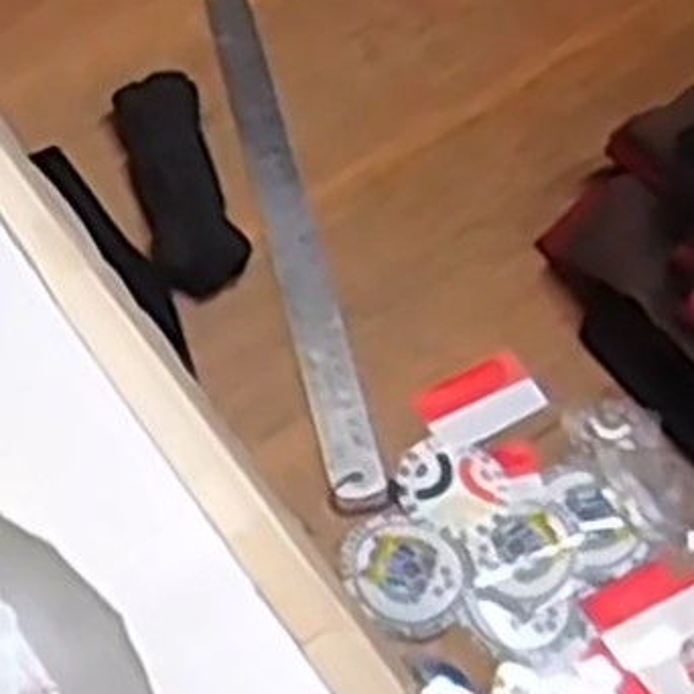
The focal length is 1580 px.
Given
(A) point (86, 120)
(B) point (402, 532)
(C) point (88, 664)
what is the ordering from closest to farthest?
(C) point (88, 664), (B) point (402, 532), (A) point (86, 120)

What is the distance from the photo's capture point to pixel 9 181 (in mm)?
662

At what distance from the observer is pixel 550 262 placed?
884 mm

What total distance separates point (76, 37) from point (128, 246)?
16.3 centimetres

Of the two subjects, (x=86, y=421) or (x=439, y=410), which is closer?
(x=86, y=421)

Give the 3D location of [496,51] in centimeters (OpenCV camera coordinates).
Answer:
(9.1, -18.0, 96.1)

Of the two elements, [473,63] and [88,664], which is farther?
[473,63]

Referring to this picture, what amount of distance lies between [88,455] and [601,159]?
1.358 feet

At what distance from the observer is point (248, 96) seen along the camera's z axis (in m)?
0.900

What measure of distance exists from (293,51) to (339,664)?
0.439 meters

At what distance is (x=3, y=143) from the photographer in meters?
0.675

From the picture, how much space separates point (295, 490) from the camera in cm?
81.6

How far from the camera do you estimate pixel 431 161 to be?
0.922 metres

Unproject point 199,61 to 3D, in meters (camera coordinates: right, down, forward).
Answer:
(-0.085, -0.166, 0.906)

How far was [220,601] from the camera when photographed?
59.8 centimetres

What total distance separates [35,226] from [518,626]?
31.5 cm

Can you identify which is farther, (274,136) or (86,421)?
(274,136)

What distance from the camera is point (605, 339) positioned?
86.8 centimetres

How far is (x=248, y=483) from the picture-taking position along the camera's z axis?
2.063ft

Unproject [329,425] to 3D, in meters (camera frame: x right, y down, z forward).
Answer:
(-0.009, 0.040, 0.830)

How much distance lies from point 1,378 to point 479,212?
369mm

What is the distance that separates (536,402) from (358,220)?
14.3cm

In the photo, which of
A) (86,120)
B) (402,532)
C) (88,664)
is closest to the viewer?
(88,664)
